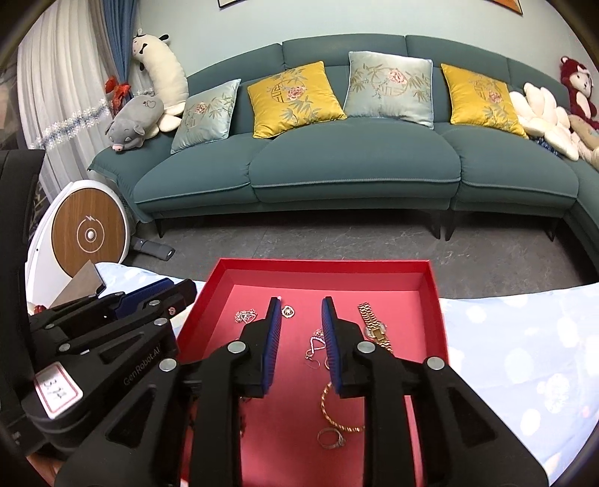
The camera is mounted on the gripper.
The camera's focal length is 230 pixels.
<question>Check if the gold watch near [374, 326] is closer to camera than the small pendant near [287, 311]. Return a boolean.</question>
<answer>True</answer>
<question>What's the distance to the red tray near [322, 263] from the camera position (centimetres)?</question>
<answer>About 23.8cm.</answer>
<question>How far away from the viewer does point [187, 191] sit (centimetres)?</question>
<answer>About 82.4cm.</answer>
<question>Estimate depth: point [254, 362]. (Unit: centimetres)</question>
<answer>About 7.4cm.</answer>
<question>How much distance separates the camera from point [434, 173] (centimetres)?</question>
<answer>About 58.4cm.</answer>
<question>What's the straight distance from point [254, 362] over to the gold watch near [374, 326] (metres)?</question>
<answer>About 0.169m.</answer>
